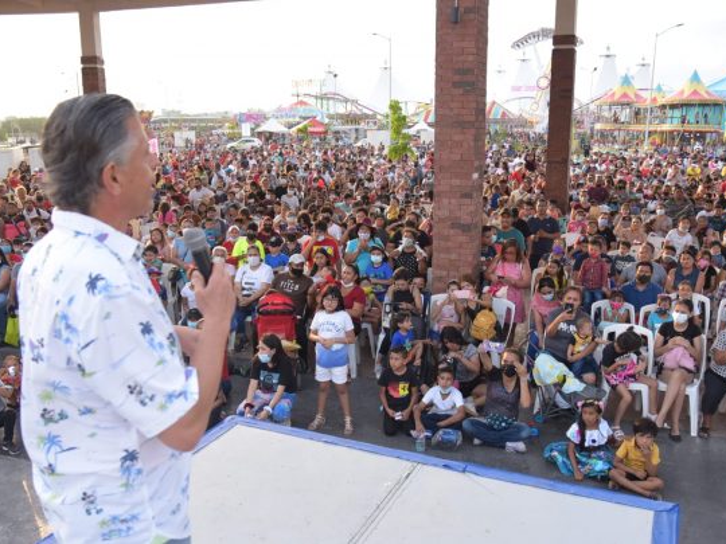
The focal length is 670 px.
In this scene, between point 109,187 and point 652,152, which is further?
point 652,152

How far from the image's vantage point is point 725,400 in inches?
245

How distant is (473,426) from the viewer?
5.57m

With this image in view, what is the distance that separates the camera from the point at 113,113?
1.22 m

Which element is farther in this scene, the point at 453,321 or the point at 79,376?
the point at 453,321

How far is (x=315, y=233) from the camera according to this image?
892 cm

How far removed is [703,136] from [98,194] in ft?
185

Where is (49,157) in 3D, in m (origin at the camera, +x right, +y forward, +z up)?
(-0.58, 1.22, 0.21)

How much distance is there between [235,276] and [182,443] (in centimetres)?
683

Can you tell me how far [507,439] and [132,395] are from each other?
474cm

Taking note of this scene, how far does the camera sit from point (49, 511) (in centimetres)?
132

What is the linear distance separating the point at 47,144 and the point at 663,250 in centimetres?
810

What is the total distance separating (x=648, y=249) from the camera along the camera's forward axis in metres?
7.59

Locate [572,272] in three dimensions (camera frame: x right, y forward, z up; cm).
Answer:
(266, 857, 0)

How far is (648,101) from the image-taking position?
4331 centimetres

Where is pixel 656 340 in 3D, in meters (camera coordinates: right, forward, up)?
(2.63, 6.03, -0.61)

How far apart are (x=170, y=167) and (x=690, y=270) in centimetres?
2086

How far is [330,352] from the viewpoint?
6006mm

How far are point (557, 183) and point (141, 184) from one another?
12.7m

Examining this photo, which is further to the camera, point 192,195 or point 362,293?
point 192,195

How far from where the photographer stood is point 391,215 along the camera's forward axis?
10.6 m

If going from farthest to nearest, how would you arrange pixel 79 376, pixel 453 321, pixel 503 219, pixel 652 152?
1. pixel 652 152
2. pixel 503 219
3. pixel 453 321
4. pixel 79 376

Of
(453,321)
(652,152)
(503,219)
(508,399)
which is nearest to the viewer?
(508,399)
